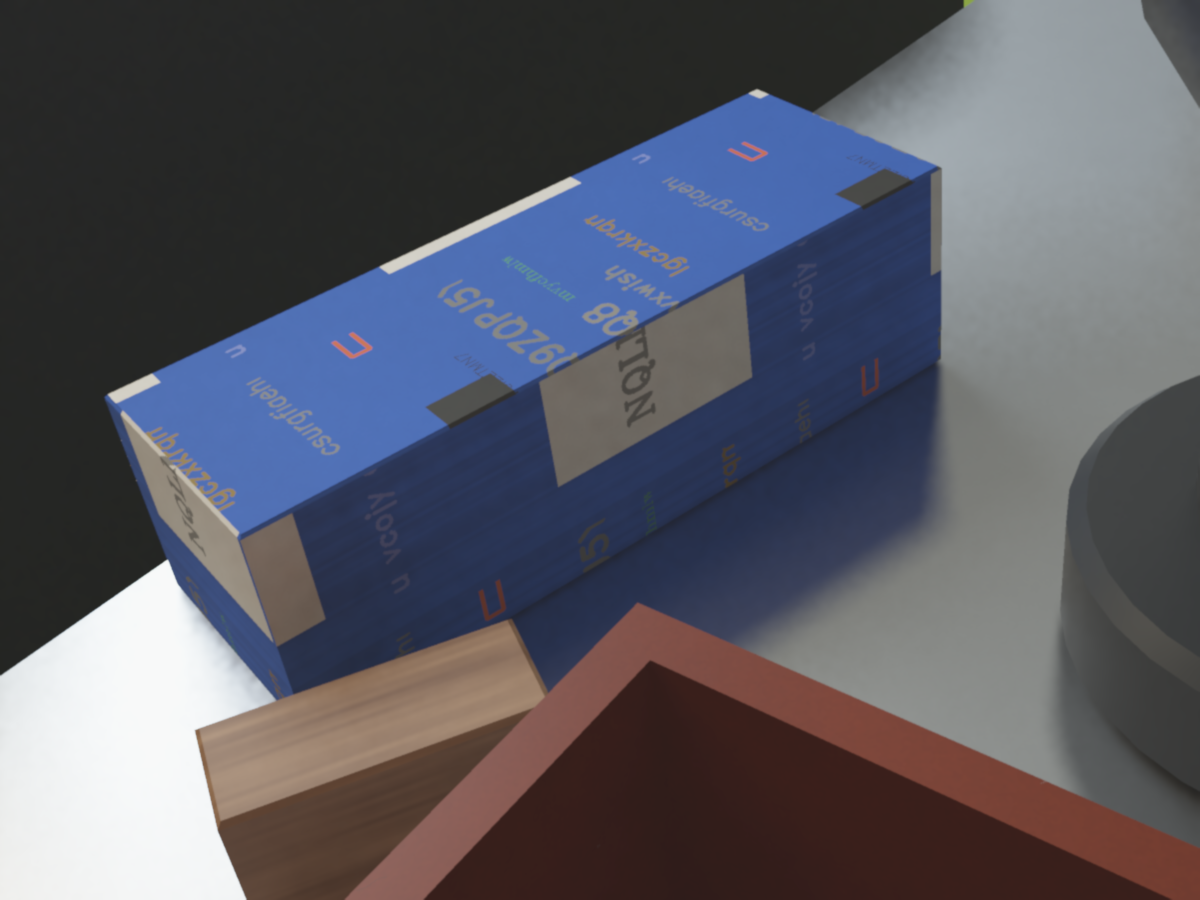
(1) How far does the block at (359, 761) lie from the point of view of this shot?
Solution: 317 millimeters
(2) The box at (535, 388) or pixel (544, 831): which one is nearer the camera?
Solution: pixel (544, 831)
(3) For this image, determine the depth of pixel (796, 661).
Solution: 373 millimeters
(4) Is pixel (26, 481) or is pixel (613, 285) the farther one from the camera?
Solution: pixel (26, 481)
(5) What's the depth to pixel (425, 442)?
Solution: 354 millimeters
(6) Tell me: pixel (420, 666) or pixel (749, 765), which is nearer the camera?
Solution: pixel (749, 765)
